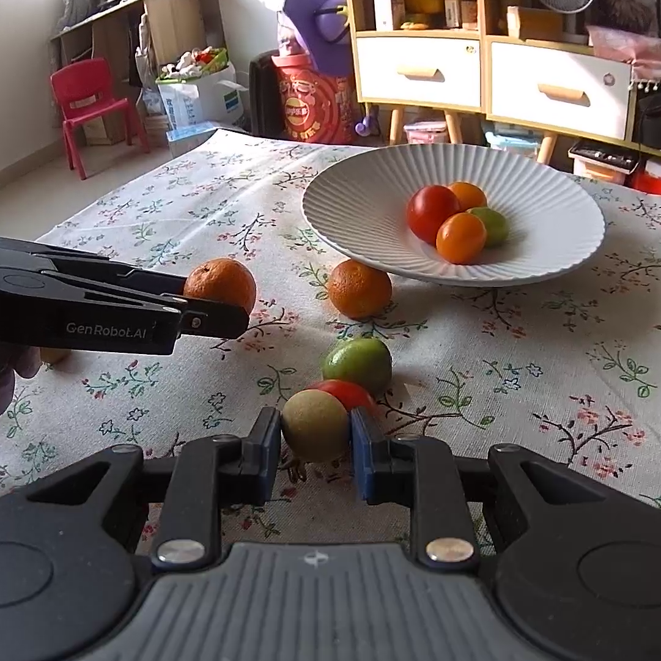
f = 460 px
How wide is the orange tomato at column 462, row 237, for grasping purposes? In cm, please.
2.9 cm
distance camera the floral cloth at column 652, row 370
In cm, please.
19.1 cm
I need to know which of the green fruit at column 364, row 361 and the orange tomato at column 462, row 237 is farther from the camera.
the orange tomato
